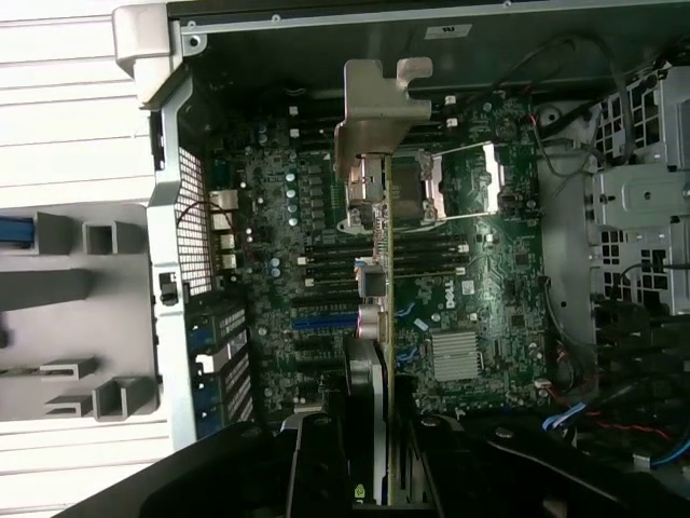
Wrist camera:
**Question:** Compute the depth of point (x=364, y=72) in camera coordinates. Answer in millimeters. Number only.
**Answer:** 125

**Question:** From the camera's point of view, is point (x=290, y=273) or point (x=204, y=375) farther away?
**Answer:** point (x=290, y=273)

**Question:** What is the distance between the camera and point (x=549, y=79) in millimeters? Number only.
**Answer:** 377

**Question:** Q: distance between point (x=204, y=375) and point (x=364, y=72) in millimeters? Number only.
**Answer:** 238

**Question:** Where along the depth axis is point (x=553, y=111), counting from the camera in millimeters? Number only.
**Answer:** 417

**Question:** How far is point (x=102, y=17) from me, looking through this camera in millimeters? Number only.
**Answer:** 410

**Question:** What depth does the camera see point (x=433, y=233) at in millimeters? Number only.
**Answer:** 400

